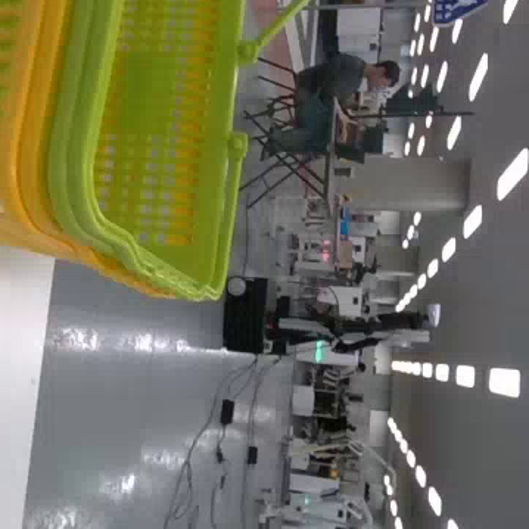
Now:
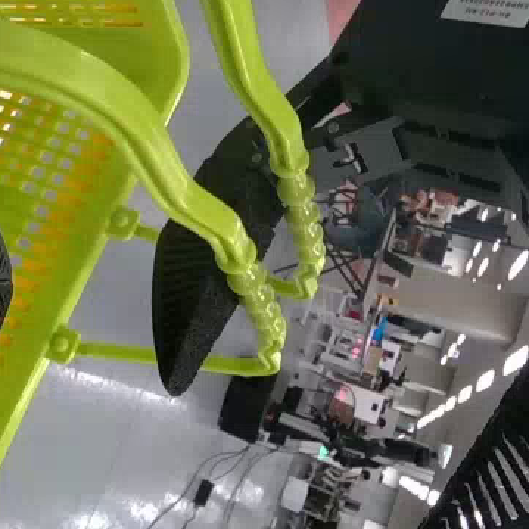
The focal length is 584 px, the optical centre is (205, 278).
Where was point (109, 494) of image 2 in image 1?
[150, 427]
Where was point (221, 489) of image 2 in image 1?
[241, 406]
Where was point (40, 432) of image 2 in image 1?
[81, 378]
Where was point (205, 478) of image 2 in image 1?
[225, 397]
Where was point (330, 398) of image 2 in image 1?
[314, 302]
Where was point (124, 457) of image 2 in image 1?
[154, 390]
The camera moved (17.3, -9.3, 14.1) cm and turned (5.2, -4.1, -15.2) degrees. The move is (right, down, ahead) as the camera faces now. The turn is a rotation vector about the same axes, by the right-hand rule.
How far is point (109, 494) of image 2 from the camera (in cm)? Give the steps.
Same point in image 1: (150, 427)
Lens distortion: small
Without the rotation = (150, 427) rotated by (-5.2, 4.1, 15.2) degrees = (146, 468)
Parallax in x = 146 - 109 = 37 px
Pixels from centre = 146 - 205 = -59 px
Depth = (focal length × move right - pixels from centre × move ahead) / parallax = (584 × 17.3 - (-59) × 14.1) / 37 = (10103.2 - (-831.9)) / 37 = 10935.1 / 37 = 295.5 cm
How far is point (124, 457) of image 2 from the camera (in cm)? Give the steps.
Same point in image 1: (154, 390)
Lens distortion: small
Without the rotation = (154, 390) rotated by (-5.2, 4.1, 15.2) degrees = (160, 433)
Parallax in x = 160 - 124 = 36 px
Pixels from centre = 160 - 205 = -45 px
Depth = (focal length × move right - pixels from centre × move ahead) / parallax = (584 × 17.3 - (-45) × 14.1) / 36 = (10103.2 - (-634.5)) / 36 = 10737.7 / 36 = 298.3 cm
